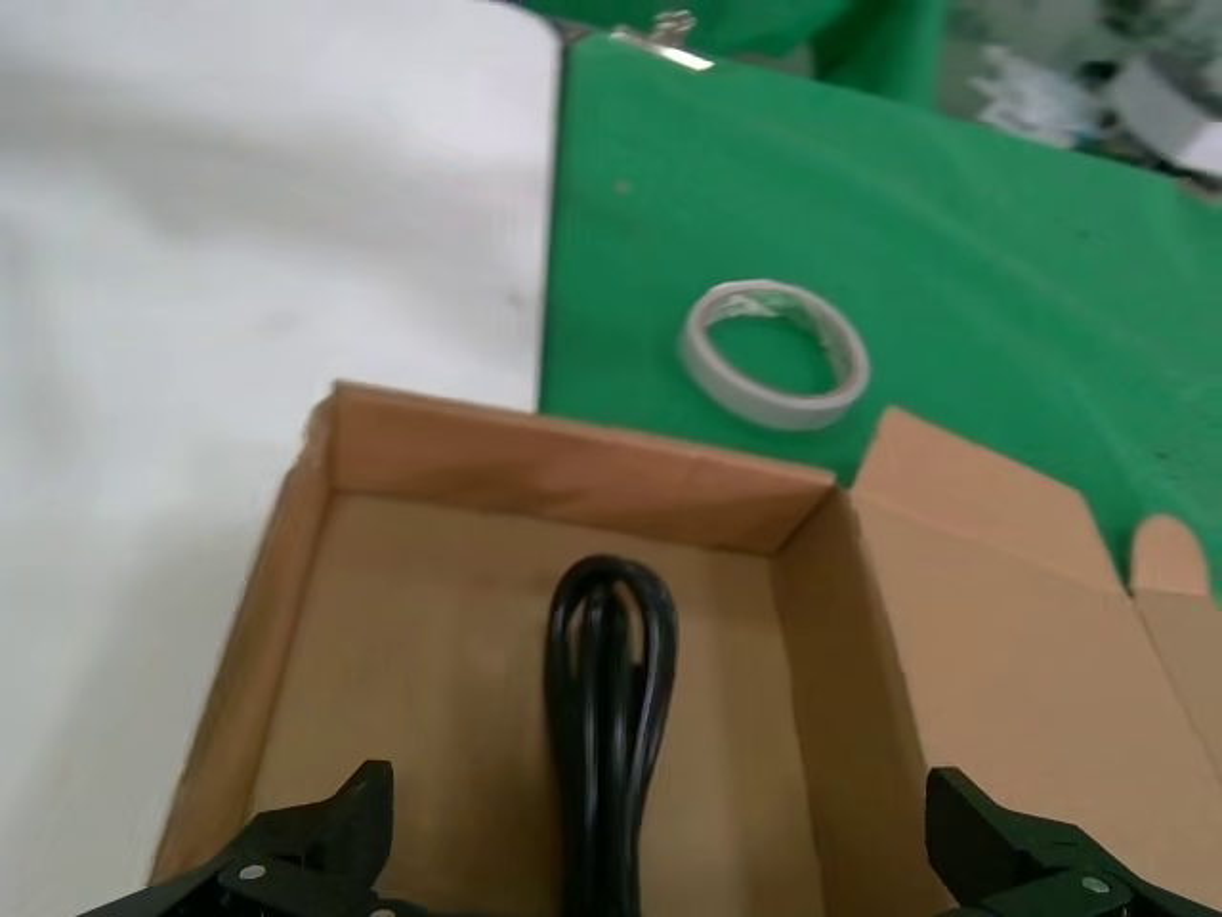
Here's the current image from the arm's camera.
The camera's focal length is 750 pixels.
**The tape roll: how wide? Tell me briefly.**
Close to 9.1 centimetres.

